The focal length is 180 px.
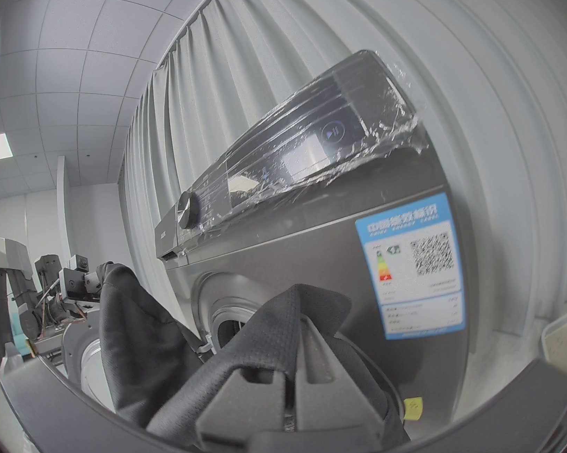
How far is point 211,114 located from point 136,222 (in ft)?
5.224

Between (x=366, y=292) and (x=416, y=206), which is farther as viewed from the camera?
(x=366, y=292)

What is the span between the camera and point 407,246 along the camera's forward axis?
0.111 metres

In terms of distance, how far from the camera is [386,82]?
0.090 metres

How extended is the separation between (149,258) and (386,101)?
2.126 meters

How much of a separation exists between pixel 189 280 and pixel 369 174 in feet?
1.229

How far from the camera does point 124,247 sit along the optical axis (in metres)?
2.849

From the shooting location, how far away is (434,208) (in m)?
0.097

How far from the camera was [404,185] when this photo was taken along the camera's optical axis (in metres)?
0.105

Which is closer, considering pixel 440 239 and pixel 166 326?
pixel 440 239

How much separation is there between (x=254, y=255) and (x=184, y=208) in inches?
5.67

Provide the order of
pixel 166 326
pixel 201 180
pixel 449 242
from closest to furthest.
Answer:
pixel 449 242 < pixel 201 180 < pixel 166 326

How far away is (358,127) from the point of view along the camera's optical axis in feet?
0.350

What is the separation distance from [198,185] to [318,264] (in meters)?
0.212

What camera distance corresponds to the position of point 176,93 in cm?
117.5

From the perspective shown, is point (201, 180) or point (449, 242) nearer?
point (449, 242)

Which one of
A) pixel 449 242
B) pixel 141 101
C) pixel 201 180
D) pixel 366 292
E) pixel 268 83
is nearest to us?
pixel 449 242

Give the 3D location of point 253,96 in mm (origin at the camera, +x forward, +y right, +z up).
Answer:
(747, -148, 634)

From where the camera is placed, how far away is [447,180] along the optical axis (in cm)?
8.9

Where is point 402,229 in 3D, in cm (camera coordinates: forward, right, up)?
(11.1, 8.3, -0.3)

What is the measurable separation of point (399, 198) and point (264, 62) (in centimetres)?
102.5

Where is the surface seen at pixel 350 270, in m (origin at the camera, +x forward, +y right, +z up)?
(0.140, 0.054, -0.036)

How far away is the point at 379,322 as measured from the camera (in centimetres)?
13.3
